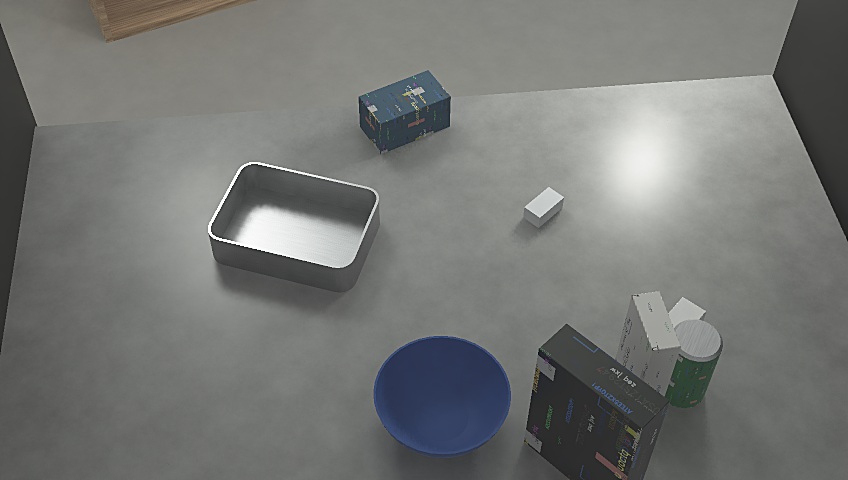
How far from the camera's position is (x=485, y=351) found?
1493 millimetres

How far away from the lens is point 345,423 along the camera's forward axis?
1497 mm

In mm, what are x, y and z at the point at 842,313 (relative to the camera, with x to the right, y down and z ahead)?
(605, 106, 1620)

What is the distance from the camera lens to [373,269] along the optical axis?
1663 millimetres

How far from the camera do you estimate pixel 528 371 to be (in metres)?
1.552

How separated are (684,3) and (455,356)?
1.852 meters

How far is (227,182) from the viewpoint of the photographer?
69.71 inches

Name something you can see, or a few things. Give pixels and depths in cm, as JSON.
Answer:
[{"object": "block", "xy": [543, 207], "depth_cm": 171.2}, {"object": "can", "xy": [694, 362], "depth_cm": 142.7}]

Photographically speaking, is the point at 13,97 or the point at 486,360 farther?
the point at 13,97

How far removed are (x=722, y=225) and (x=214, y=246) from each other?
0.771 metres

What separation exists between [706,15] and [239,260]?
183.2cm

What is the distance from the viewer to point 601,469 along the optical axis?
1.369 metres

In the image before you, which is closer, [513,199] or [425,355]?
[425,355]

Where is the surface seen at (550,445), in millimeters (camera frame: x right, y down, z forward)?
(162, 262, 1432)

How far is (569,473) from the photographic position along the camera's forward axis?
1.438 meters

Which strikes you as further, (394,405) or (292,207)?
(292,207)

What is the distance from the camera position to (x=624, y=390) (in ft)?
4.186

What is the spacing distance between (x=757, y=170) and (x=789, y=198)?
0.234ft
